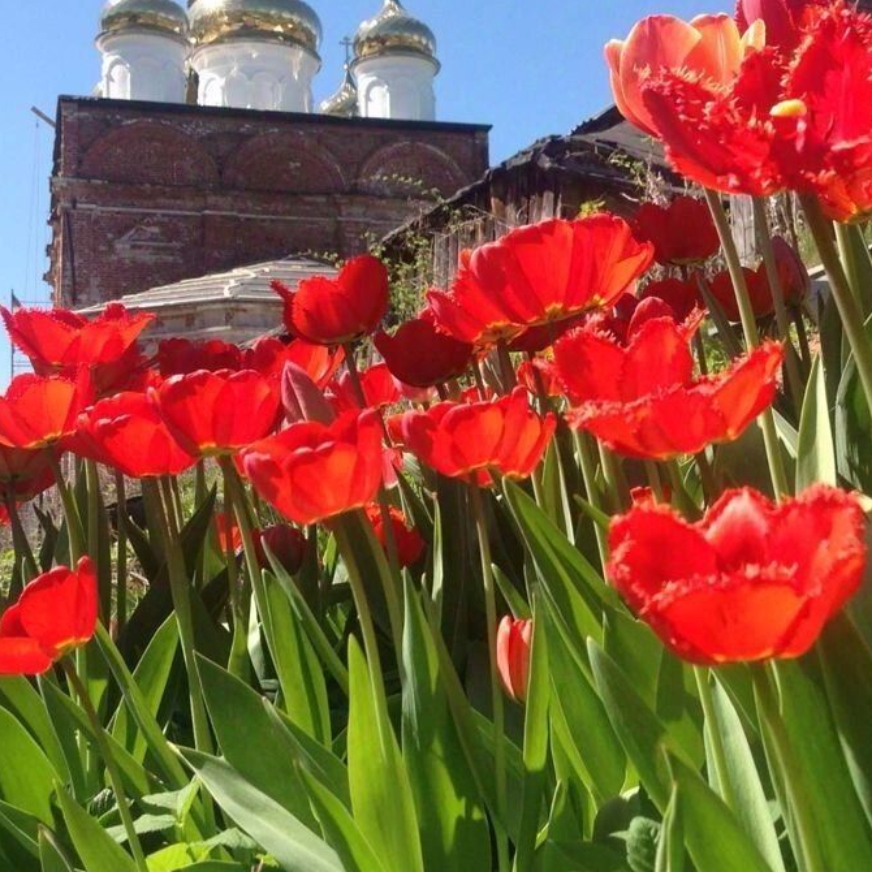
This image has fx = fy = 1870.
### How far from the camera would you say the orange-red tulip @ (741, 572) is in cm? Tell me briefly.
Roughly 77 cm from the viewpoint.

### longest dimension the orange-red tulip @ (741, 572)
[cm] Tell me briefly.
Roughly 10 cm at its longest.

